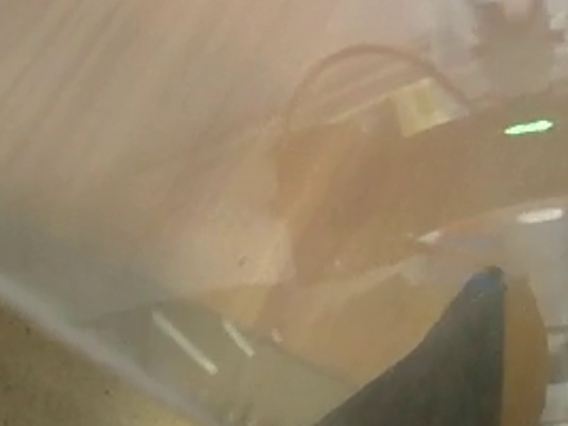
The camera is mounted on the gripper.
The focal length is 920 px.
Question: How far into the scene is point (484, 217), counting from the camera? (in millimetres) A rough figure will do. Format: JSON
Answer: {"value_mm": 250}

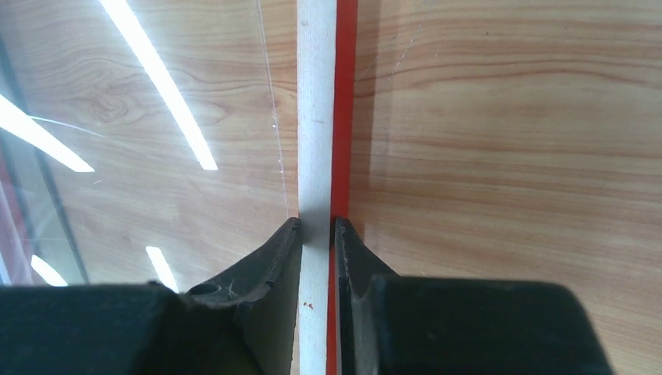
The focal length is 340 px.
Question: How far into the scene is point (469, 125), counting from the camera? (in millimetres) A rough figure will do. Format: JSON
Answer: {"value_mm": 124}

